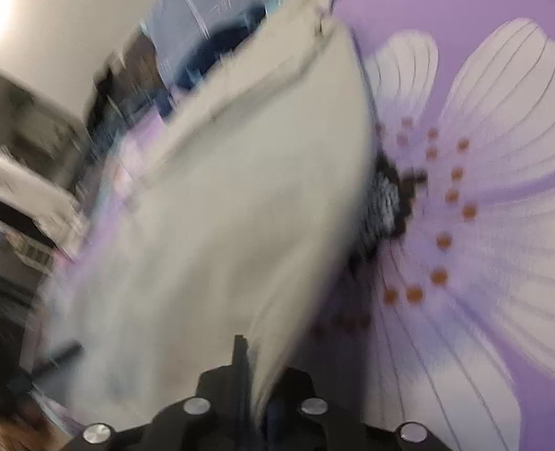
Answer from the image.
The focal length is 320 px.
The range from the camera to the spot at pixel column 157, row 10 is 1.129 meters.
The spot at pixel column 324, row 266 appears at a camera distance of 0.126 meters.
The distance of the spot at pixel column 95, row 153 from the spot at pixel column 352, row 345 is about 1.532 meters.
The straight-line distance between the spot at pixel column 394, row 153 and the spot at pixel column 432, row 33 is 0.100 meters.
